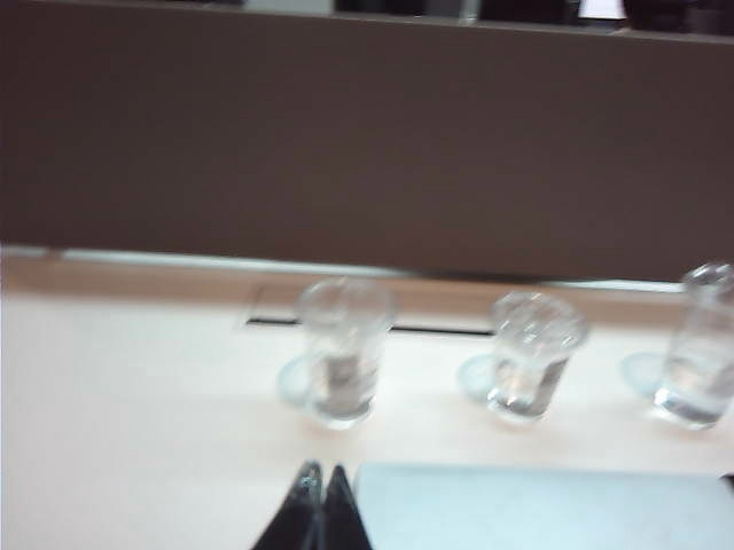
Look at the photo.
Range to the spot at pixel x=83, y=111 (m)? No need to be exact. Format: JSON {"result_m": 0.66}
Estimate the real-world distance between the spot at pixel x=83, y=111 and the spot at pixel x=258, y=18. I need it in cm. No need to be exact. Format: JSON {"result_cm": 26}
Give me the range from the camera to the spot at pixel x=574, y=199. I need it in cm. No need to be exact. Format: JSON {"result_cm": 70}
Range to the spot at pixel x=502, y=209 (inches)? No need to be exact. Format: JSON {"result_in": 28}
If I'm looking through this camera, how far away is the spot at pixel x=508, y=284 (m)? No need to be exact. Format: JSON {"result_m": 0.79}
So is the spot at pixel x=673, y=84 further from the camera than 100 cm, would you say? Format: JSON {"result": false}
